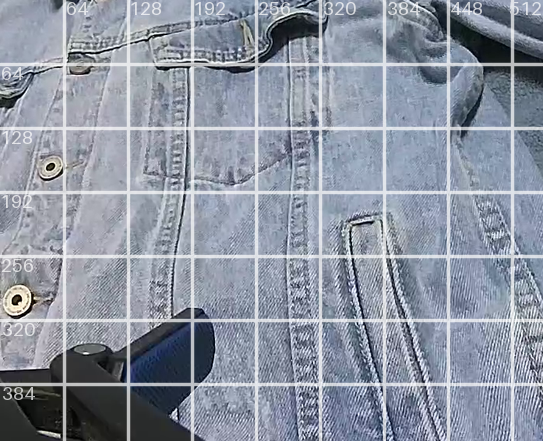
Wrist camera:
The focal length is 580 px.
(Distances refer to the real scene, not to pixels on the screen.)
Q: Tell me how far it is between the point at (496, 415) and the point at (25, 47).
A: 41.9 centimetres
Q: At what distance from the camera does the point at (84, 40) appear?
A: Depth: 39.4 centimetres.
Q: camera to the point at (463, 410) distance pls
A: Close to 17.3 centimetres.
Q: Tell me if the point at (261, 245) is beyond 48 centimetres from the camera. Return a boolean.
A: False
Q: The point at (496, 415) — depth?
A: Around 16.8 centimetres.
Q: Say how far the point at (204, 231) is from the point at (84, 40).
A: approx 21.7 centimetres
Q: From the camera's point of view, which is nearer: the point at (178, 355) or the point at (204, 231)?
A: The point at (178, 355) is closer.
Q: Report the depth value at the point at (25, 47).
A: I'd say 42.3 centimetres.
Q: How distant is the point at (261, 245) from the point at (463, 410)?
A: They're about 10.9 centimetres apart.
